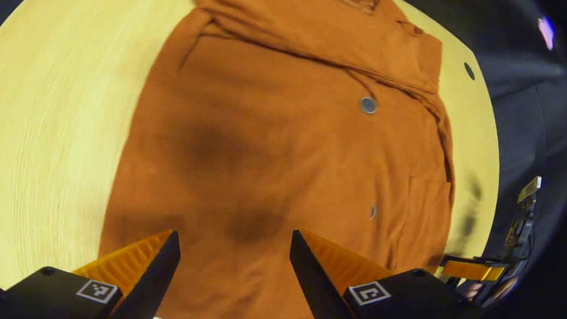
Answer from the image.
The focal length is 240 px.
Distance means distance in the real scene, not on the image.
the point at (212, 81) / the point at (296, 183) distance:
13.7 cm
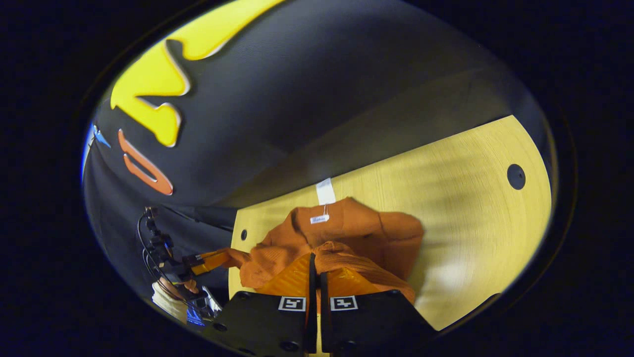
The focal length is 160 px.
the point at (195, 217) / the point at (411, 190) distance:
102.6 cm
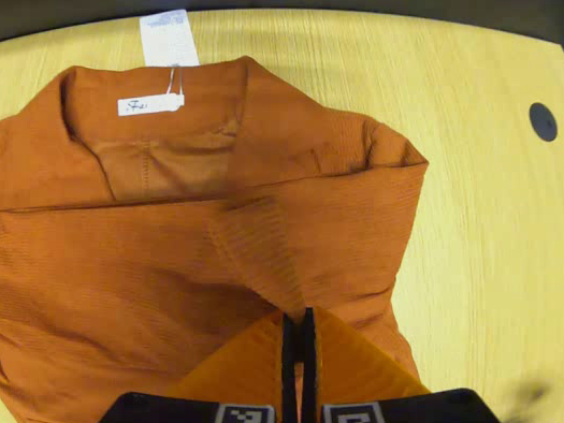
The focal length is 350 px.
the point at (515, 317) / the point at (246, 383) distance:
32.3 cm
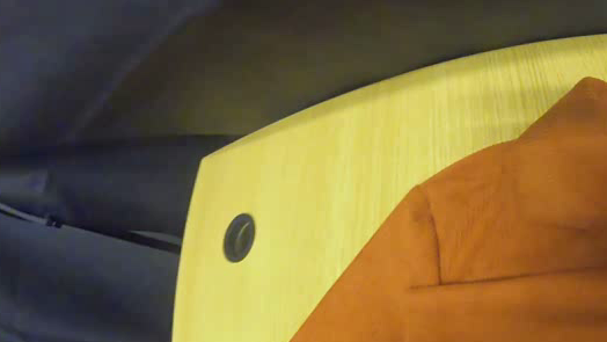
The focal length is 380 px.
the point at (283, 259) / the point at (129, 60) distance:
23.9 cm
